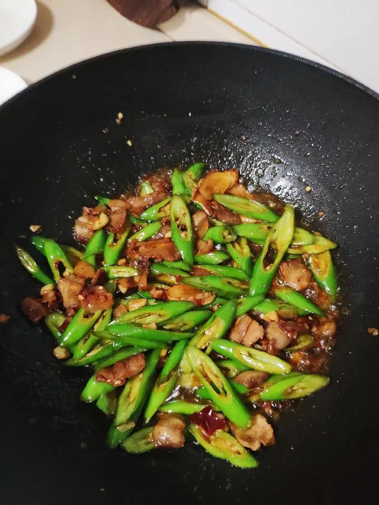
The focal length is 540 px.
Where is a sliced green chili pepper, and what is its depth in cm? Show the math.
Location: (279, 244)
Endpoints: (254, 294), (293, 207)
Span in the image = √((293 - 254)² + (294 - 207)²) = 95 px
Physical span ≈ 6.2 cm
Depth = focal length · physical span / span in the image = 540 · 6.2 / 95 = 35.2 cm
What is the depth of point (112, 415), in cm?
31.2
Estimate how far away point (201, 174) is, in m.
0.377
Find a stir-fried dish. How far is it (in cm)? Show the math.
Location: (191, 311)
Endpoints: (16, 248), (324, 367)
Span in the image = √((324 - 16)² + (367 - 248)²) = 330 px
Physical span ≈ 20.4 cm
Depth = focal length · physical span / span in the image = 540 · 20.4 / 330 = 33.4 cm
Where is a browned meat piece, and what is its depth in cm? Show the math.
Location: (153, 249)
Endpoints: (127, 248), (177, 251)
Span in the image = √((177 - 127)² + (251 - 248)²) = 50 px
Physical span ≈ 3.2 cm
Depth = focal length · physical span / span in the image = 540 · 3.2 / 50 = 34.6 cm
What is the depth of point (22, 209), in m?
0.328
